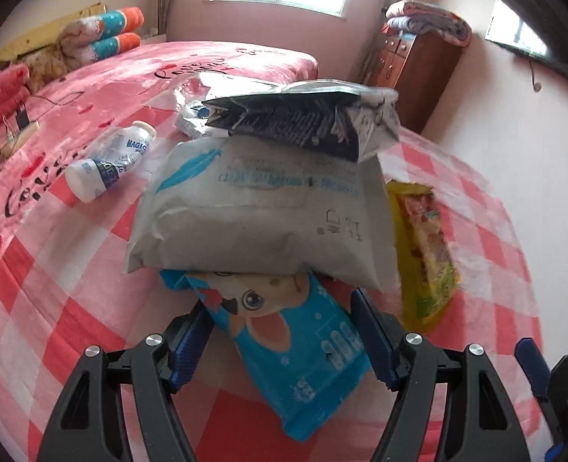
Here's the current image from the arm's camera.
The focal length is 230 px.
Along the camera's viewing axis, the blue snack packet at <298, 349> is 89 mm out.
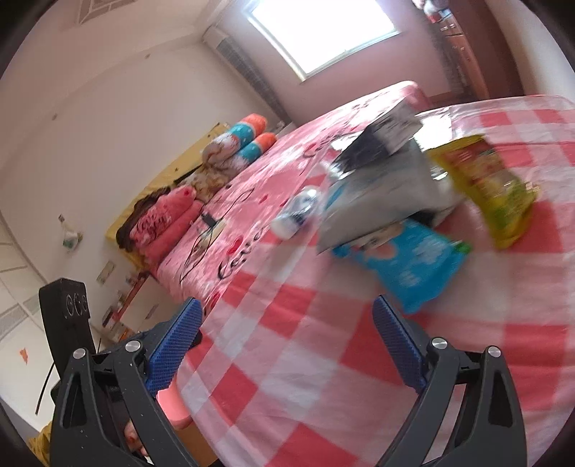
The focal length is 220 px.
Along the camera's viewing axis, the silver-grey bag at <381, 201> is 165 mm out.
